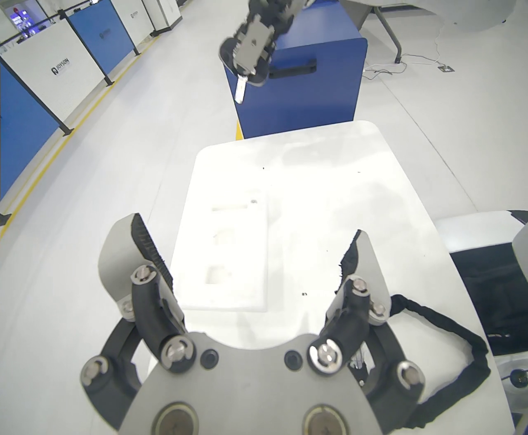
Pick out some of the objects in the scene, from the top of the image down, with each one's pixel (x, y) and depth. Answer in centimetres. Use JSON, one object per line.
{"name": "white partition panel", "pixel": [133, 13], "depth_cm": 375.1}
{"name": "white partition panel", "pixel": [161, 18], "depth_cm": 420.1}
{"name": "blue partition panel", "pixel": [99, 26], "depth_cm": 301.5}
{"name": "blue cabinet", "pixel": [316, 69], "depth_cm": 54.5}
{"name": "white foam tray", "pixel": [219, 262], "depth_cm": 42.0}

